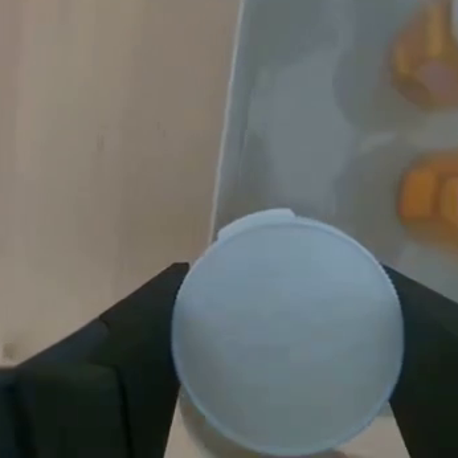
**Question:** How broad is the white cap at (289, 317)? Use cm.
**Answer:** The breadth of the white cap at (289, 317) is about 4.5 cm.

